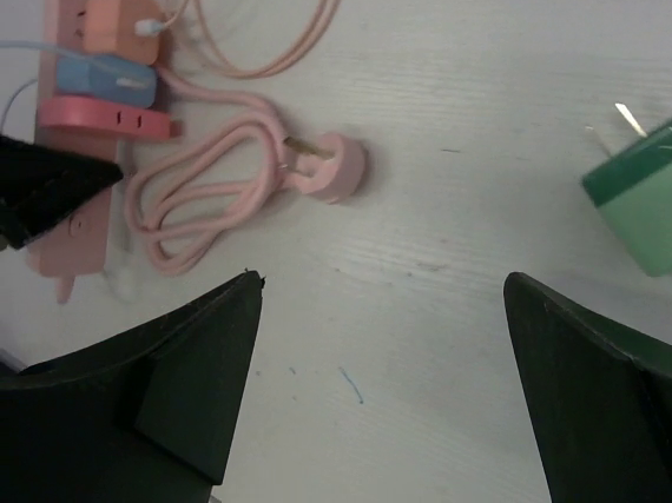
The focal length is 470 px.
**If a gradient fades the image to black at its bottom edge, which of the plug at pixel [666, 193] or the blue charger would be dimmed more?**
the plug

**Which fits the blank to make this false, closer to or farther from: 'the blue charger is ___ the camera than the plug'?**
closer to

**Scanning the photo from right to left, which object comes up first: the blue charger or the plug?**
the plug

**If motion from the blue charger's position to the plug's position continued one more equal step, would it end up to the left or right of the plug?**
right

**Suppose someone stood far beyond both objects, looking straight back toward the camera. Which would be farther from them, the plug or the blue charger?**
the plug

